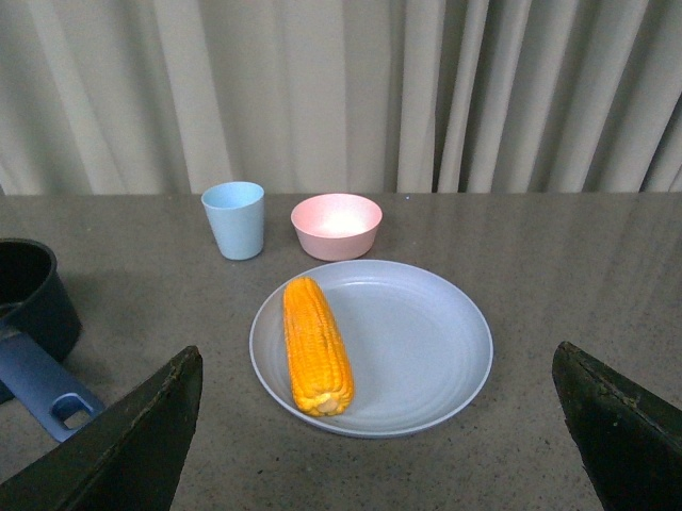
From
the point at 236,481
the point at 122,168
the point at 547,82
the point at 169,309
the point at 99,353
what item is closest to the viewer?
the point at 236,481

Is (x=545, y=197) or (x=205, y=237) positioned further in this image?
(x=545, y=197)

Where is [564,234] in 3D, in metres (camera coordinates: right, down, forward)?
(0.319, -0.037, 0.603)

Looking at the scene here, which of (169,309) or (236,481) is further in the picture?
(169,309)

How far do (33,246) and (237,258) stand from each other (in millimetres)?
216

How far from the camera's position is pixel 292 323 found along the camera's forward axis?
0.39 m

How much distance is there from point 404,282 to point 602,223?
0.36 m

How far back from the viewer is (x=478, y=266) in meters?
0.53

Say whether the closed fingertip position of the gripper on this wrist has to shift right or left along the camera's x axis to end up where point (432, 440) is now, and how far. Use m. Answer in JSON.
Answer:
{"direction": "right", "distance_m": 0.064}

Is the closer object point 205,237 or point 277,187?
point 205,237

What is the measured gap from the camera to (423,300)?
1.514ft

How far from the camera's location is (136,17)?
0.59m

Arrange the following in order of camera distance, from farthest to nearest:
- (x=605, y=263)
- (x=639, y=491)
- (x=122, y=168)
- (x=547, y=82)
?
(x=122, y=168) > (x=547, y=82) > (x=605, y=263) > (x=639, y=491)

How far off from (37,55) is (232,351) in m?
0.56

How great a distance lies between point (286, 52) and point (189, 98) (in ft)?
0.52

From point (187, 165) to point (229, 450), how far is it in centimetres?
50.5

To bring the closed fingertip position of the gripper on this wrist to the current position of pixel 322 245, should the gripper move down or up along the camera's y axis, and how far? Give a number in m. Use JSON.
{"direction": "up", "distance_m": 0.041}

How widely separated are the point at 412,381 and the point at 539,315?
177mm

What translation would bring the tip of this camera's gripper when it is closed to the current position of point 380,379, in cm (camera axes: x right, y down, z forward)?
(2.8, 8.4, 27.9)

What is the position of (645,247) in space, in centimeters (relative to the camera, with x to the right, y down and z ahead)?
(41.4, -1.8, 57.3)

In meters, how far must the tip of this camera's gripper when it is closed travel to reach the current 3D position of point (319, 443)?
0.26

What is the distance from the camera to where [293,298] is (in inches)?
16.42

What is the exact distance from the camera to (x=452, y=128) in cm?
65.0

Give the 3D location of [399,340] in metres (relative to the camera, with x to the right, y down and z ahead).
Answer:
(0.057, 0.079, 0.420)

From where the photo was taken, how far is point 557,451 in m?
0.32

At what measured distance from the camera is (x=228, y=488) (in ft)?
1.00

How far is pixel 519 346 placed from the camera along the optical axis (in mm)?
418
